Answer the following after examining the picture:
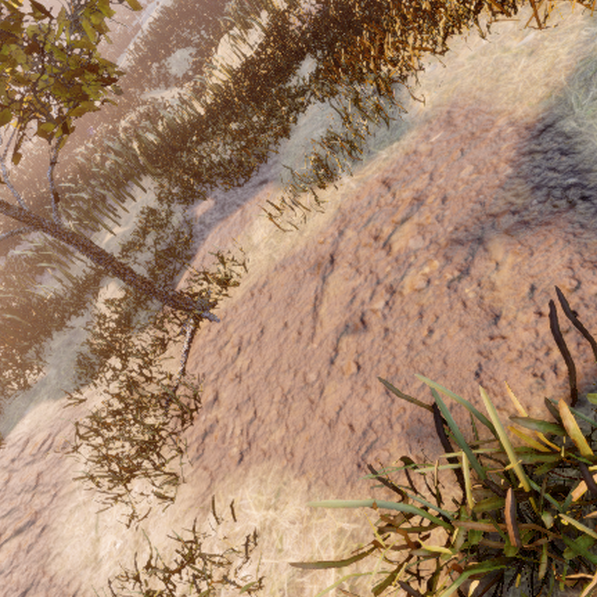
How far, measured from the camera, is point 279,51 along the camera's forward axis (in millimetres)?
14403

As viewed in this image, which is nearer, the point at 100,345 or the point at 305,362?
the point at 305,362

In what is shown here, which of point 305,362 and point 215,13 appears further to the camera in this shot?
point 215,13

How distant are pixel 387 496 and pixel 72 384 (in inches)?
286

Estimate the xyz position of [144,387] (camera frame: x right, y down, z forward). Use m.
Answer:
(-2.47, 1.49, 7.42)

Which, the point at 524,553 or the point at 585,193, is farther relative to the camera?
the point at 585,193

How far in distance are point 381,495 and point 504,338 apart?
1720 mm

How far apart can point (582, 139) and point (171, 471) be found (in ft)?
19.7

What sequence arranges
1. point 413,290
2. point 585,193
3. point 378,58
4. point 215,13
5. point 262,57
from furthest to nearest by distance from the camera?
1. point 215,13
2. point 262,57
3. point 378,58
4. point 413,290
5. point 585,193

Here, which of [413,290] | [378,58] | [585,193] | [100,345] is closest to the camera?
[585,193]

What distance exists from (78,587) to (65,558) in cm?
60

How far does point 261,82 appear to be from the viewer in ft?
46.4

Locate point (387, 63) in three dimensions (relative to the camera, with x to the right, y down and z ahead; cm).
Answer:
(148, -374, 761)

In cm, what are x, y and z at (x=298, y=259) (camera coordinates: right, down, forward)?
(3, -52, 651)

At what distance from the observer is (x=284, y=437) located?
480 centimetres

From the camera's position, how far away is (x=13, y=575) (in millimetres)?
6092

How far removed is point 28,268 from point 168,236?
8642mm

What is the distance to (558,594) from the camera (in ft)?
7.84

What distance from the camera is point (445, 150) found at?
5.51 m

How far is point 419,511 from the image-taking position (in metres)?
2.73

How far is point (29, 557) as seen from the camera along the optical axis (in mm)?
6190

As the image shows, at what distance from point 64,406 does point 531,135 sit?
8095 millimetres

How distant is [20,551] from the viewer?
637 cm
